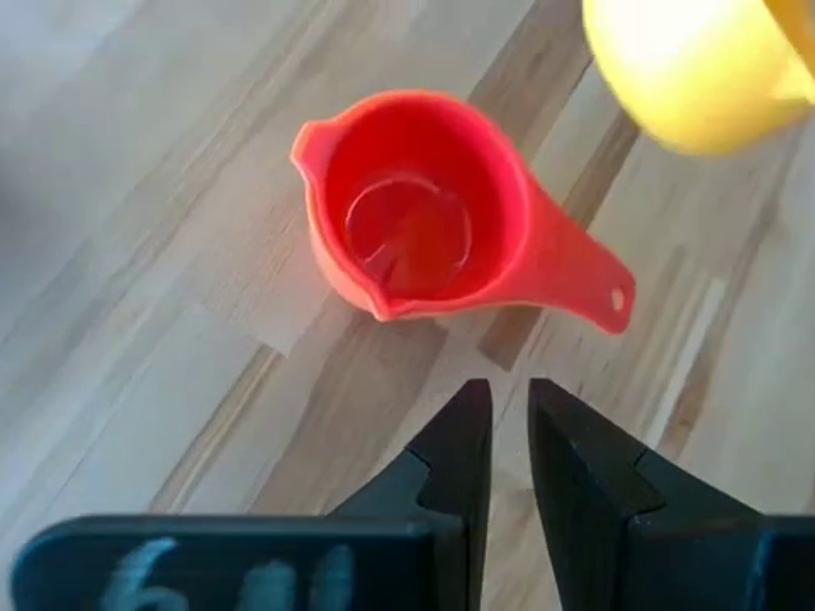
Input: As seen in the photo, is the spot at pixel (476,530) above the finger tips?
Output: no
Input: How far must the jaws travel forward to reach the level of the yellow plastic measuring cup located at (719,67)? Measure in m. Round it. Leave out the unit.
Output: 0.03
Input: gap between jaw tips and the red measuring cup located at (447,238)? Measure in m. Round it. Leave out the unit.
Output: 0.15
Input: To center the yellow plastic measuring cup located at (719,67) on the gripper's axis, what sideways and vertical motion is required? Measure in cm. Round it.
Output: right 5; up 6
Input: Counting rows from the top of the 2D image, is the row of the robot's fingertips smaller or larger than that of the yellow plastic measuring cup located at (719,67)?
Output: larger
